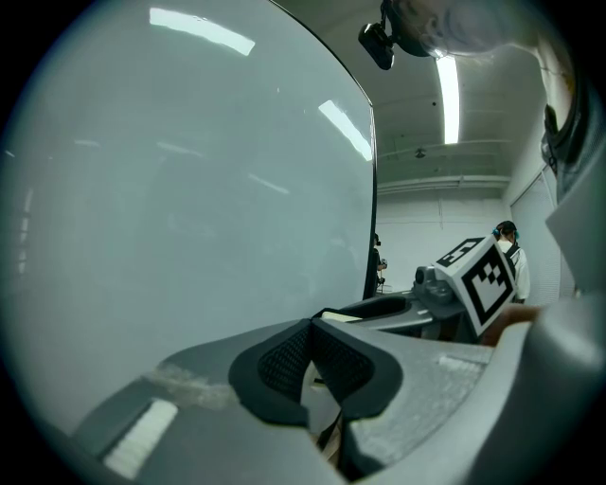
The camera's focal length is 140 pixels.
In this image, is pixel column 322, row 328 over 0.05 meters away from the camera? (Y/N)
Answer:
Y
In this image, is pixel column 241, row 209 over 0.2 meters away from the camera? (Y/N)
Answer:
N
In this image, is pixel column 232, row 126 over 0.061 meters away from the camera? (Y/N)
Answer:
Y
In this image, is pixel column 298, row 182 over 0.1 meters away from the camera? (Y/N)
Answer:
Y
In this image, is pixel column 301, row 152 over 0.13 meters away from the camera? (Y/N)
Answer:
Y
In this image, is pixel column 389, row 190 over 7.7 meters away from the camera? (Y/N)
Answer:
N
